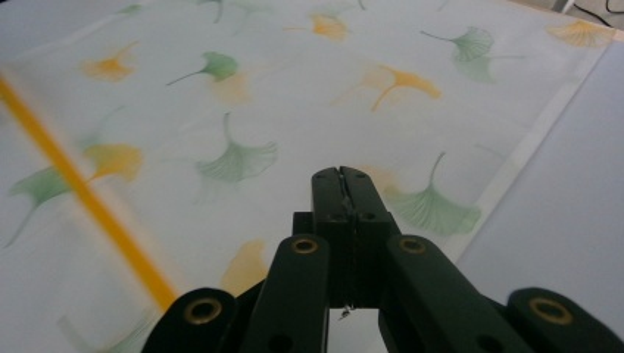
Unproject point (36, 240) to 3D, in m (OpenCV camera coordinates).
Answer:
(-0.170, 0.040, 0.196)

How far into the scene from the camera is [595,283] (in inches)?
6.49

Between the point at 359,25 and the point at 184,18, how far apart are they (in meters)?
0.18

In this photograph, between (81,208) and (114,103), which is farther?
(114,103)

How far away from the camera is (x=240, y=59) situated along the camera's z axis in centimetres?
28.6

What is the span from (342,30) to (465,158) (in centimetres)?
17.3

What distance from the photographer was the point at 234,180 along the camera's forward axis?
21.2cm

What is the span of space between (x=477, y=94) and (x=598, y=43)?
13.4 centimetres

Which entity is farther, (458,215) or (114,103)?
(114,103)

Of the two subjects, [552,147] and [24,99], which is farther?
[24,99]

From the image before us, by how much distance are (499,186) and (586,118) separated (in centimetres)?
9.7

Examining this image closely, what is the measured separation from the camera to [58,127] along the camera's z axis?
0.827ft

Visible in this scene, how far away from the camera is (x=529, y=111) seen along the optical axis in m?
0.23

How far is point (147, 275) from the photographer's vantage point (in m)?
0.18

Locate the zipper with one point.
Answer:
(80,193)

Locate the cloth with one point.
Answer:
(281, 96)

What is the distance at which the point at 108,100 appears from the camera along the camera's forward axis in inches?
10.46

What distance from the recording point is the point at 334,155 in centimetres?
21.8

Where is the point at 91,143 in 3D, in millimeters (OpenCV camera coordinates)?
(-166, -25, 240)
